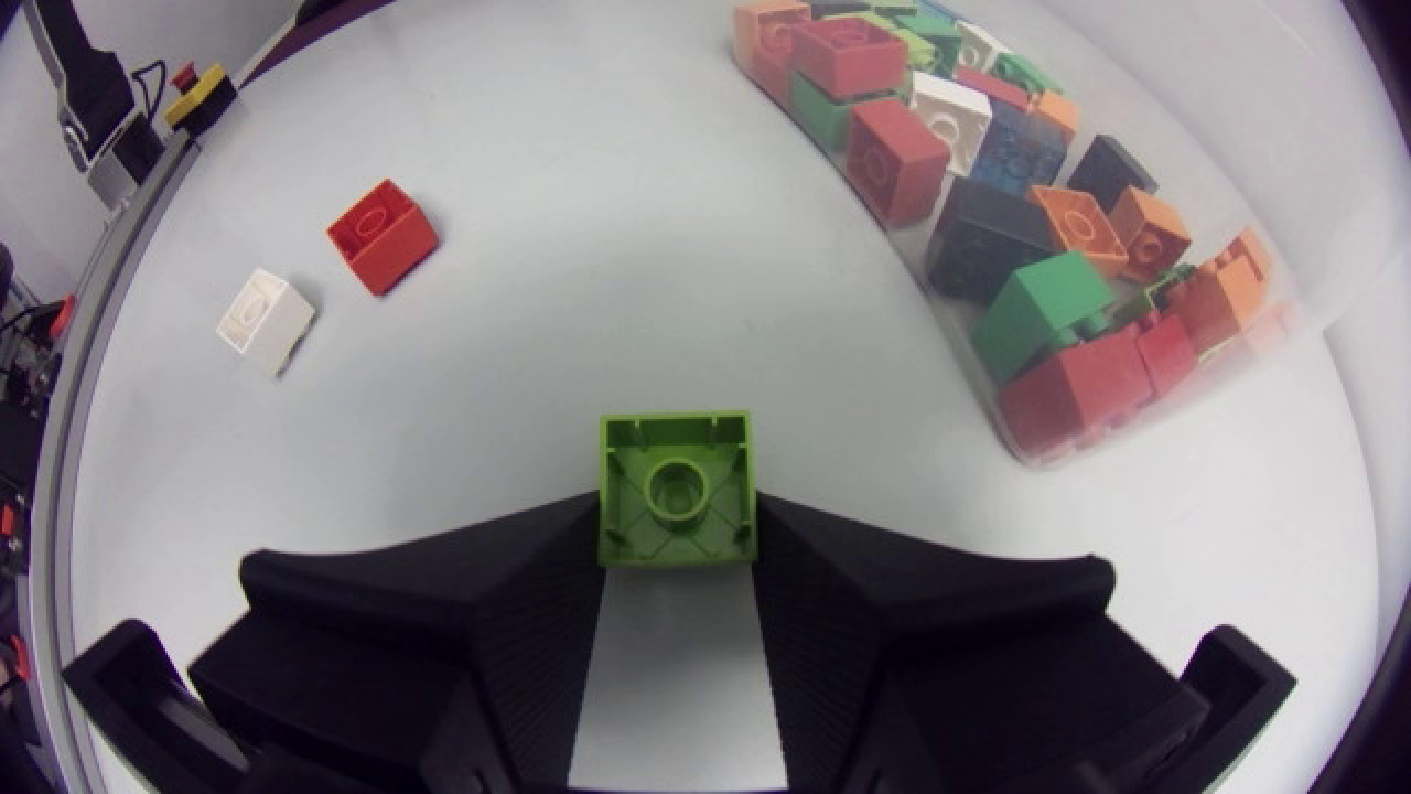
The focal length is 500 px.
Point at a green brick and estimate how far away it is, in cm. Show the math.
Pixel: (673, 442)
Endpoints: (677, 415), (677, 565)
Span in pixels = 565 − 415 = 150 px
Physical span ≈ 3.3 cm
Depth = focal length × physical span ÷ span in pixels = 500 × 3.3 ÷ 150 = 11.0 cm
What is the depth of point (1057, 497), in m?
0.111
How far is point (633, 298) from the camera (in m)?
0.148
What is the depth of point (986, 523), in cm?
11.0
